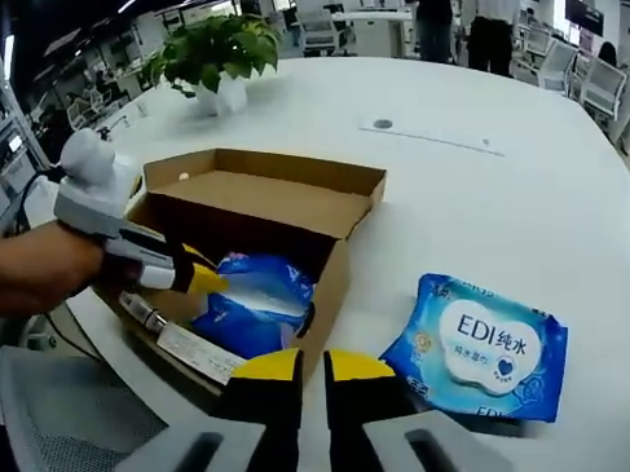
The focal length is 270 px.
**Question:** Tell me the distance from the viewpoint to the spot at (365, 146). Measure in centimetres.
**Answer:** Roughly 46.7 cm.

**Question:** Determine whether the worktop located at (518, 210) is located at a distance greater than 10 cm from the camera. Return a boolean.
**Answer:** True

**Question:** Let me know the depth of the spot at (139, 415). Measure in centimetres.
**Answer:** Roughly 21.7 cm.

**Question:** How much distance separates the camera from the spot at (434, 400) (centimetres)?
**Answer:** Roughly 17.5 cm.

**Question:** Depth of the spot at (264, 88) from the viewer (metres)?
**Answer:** Roughly 0.792 m.

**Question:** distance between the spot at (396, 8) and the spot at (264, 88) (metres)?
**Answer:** Roughly 4.919 m.

